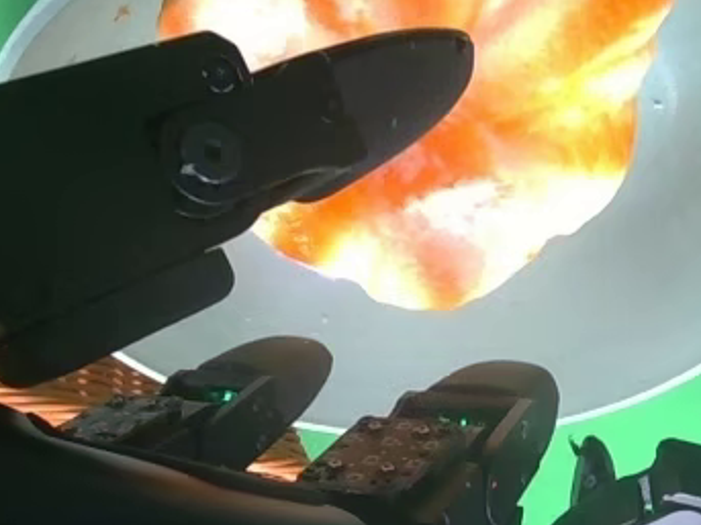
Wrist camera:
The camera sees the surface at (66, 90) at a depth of 7.5 centimeters.
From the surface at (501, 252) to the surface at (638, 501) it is 11.1 centimeters.
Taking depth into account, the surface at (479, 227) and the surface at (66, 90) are 12.4 centimeters apart.
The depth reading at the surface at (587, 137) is 17.3 centimeters.
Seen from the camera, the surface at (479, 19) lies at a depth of 15.8 centimeters.
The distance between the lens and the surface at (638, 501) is 24.3 centimeters.
